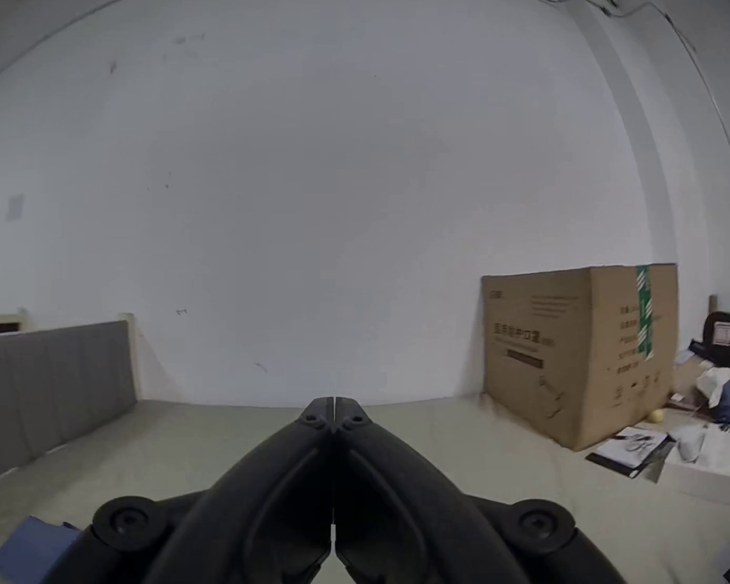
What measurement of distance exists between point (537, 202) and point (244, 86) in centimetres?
151.6

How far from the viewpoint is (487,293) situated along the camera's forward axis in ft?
3.95

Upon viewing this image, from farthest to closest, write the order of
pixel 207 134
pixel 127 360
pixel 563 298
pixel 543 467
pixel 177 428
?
1. pixel 207 134
2. pixel 127 360
3. pixel 177 428
4. pixel 563 298
5. pixel 543 467

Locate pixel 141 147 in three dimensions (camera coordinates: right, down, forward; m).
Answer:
(-1.057, -0.680, 1.034)

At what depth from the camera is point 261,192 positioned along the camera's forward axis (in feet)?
3.67

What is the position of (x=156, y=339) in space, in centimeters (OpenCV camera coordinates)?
(-88.1, 21.9, 105.9)

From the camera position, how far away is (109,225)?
1018 mm

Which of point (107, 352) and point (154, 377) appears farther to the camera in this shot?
point (154, 377)

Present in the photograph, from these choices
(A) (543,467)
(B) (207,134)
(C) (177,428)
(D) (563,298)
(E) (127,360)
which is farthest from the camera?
(B) (207,134)

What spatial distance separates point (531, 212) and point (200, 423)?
1666 mm

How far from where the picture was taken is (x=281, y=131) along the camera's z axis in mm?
1126

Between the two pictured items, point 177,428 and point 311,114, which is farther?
point 311,114

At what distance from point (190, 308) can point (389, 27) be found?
1.74 metres

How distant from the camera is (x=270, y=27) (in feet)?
3.64

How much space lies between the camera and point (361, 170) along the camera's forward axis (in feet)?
3.83

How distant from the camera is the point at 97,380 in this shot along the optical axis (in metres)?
0.74

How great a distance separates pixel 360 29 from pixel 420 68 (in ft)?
1.31

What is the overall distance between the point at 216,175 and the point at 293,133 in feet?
1.24

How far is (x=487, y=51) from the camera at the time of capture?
1.26 m

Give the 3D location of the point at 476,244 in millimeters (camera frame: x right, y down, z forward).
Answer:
(484, -197, 1232)

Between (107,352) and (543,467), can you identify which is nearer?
(543,467)

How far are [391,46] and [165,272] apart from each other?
1.56 metres

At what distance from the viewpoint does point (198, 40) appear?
1.06 m
